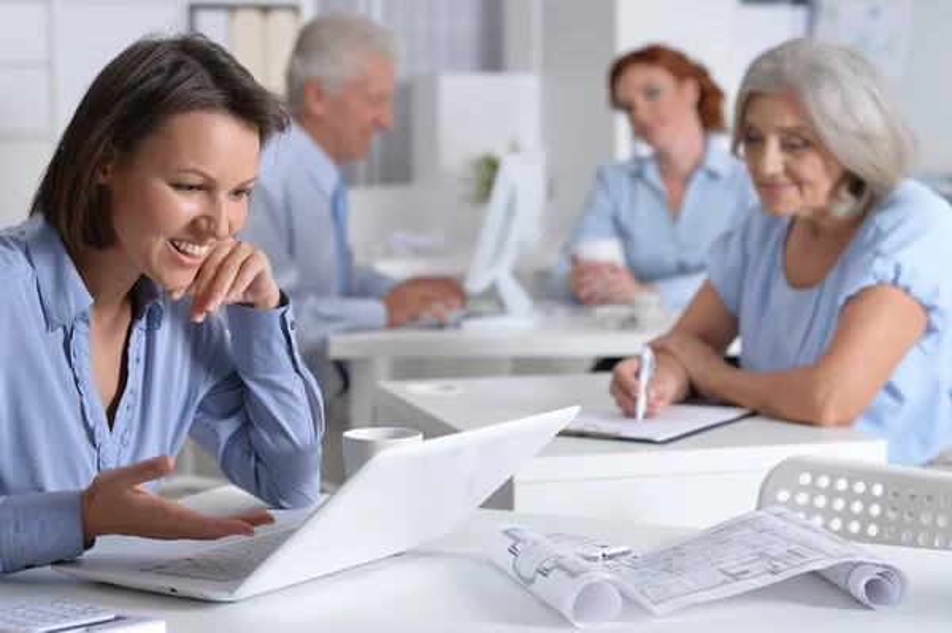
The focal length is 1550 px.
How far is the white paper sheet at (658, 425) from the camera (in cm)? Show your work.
Edges: (561, 431), (753, 415)
Real size ≈ 32.3 cm
Size in pixels = √((753 − 561)² + (431 − 415)²) = 193 px
Depth = focal length × real size / size in pixels = 1550 × 32.3 / 193 = 259.4 cm
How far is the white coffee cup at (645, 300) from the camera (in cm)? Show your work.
Edges: (632, 302), (662, 302)
Real size ≈ 7.6 cm
Size in pixels = 662 − 632 = 30 px
Depth = focal length × real size / size in pixels = 1550 × 7.6 / 30 = 392.7 cm
